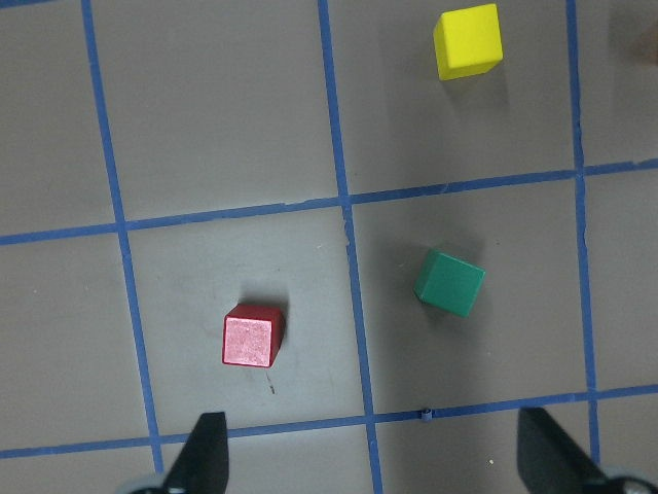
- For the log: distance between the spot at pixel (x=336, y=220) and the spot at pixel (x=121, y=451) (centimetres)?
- They're about 35.0 cm apart.
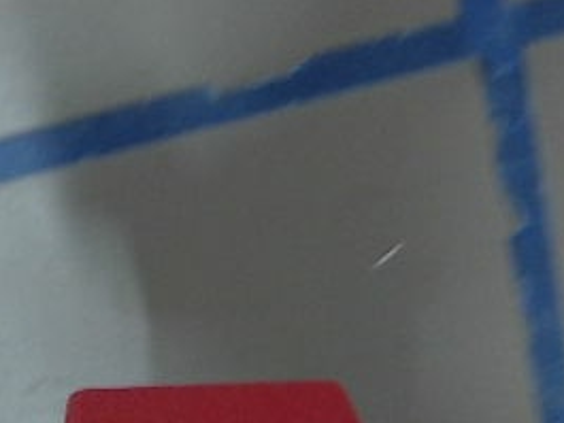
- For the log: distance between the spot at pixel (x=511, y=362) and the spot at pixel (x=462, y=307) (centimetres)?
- They're about 1.9 cm apart.
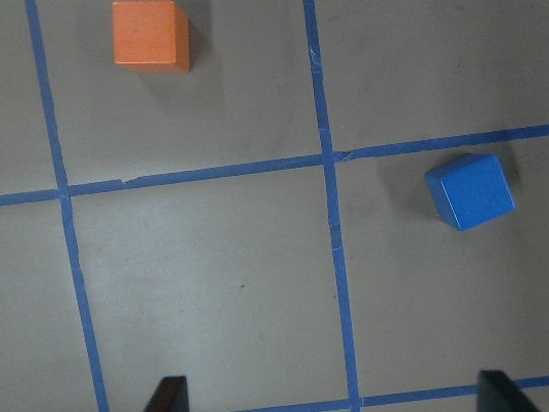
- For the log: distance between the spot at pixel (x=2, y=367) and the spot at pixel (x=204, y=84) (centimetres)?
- They're about 33.8 cm apart.
